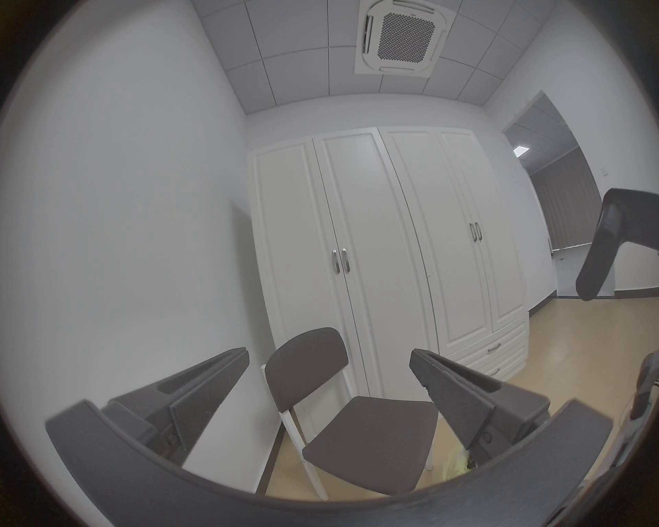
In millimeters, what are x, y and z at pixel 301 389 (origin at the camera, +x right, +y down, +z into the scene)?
(-91, 410, 505)

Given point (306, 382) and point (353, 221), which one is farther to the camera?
point (353, 221)

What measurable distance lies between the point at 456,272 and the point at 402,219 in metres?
0.40

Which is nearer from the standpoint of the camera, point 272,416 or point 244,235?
point 272,416

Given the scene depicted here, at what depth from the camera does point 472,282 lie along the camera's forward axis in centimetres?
80.5

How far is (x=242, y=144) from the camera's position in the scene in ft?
4.58

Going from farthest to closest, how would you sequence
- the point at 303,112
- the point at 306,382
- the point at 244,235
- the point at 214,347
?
the point at 303,112 → the point at 244,235 → the point at 214,347 → the point at 306,382

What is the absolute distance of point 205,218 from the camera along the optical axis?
0.78 m

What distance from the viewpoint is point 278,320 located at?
0.80 metres

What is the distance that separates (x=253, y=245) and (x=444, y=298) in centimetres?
131.3

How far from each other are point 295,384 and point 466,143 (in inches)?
65.45

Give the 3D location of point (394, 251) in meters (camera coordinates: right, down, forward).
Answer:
(0.314, -0.062, 0.824)

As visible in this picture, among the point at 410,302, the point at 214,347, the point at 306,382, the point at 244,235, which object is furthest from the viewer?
the point at 244,235

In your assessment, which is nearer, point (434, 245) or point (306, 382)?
point (306, 382)

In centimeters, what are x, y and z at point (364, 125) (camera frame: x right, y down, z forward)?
(35.9, -140.0, 149.7)

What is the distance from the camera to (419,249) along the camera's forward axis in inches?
32.43

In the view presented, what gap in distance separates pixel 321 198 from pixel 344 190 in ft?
0.39

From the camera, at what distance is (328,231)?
836 millimetres

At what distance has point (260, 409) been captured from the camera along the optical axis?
2.565 feet

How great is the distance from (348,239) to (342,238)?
1.19 inches

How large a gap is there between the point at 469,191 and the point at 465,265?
1.504 feet

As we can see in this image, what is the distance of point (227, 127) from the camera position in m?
1.10

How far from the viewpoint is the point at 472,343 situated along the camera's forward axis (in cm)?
77.3
